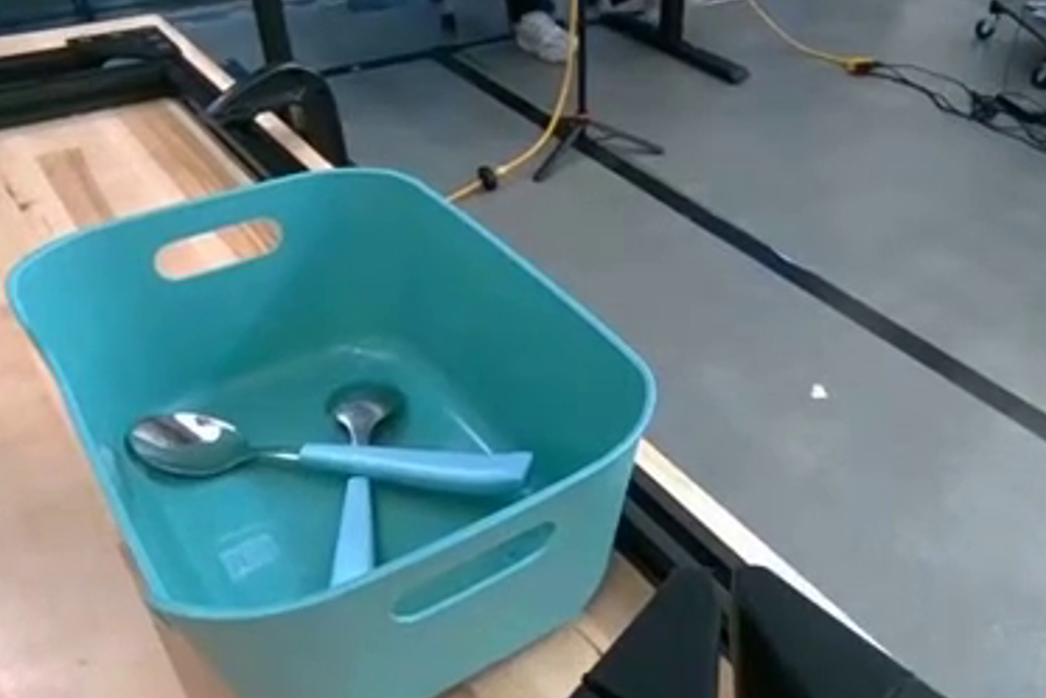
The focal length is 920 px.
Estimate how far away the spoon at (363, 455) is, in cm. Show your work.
Actual size ≈ 15.1 cm
Edge pixels: (127, 441), (527, 465)
Apparent size = sqrt((527 - 127)^2 + (465 - 441)^2) = 401 px
Distance = focal length * actual size / apparent size = 920 * 15.1 / 401 = 34.6 cm
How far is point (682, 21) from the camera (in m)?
3.409
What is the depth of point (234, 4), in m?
3.449
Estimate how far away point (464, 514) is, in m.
0.325
